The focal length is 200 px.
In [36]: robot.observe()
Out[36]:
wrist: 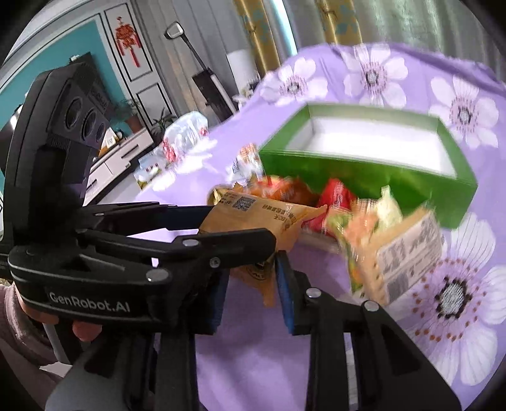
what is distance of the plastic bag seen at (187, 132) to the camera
80.8 centimeters.
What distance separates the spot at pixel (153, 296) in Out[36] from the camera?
4.7 centimeters.
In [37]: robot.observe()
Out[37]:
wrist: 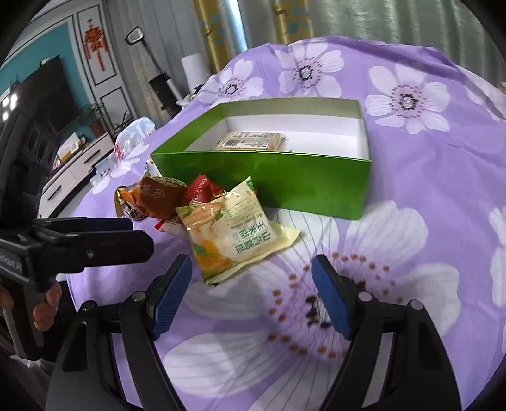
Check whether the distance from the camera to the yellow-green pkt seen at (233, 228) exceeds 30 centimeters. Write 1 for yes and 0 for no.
0
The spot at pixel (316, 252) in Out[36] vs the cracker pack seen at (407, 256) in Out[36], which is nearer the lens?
The cracker pack seen at (407, 256) in Out[36].
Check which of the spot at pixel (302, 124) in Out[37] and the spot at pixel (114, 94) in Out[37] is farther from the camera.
The spot at pixel (114, 94) in Out[37].
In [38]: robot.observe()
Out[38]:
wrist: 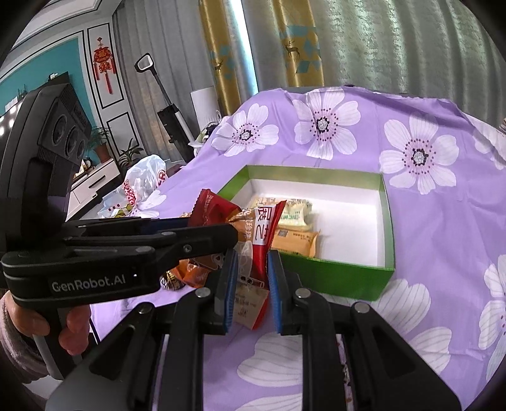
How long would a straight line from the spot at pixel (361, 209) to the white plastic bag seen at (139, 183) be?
85.7 centimeters.
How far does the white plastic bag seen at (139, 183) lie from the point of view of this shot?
77.1 centimeters.
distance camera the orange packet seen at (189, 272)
22.0 centimeters.
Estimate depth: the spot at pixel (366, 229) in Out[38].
28.6 centimeters.
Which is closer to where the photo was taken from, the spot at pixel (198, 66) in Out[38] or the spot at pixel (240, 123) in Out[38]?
The spot at pixel (240, 123) in Out[38].
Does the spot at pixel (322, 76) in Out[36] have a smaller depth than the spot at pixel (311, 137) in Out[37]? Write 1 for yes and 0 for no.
0
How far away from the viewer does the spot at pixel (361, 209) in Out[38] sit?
32.6 centimeters.
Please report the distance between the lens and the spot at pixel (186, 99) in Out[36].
188.1 centimeters.
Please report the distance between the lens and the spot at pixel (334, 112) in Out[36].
32.4 centimeters.
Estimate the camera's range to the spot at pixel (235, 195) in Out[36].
14.2 centimeters.
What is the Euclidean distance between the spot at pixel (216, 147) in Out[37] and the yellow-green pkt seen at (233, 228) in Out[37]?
24.5 centimeters.
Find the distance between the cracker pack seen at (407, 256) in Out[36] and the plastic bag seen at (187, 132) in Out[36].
89.8 centimeters.
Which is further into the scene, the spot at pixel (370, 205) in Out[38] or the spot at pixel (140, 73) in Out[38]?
The spot at pixel (140, 73) in Out[38].
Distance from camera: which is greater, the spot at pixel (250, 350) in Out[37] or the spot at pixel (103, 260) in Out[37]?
The spot at pixel (250, 350) in Out[37].
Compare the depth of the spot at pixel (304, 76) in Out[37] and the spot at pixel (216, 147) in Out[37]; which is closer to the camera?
The spot at pixel (216, 147) in Out[37].
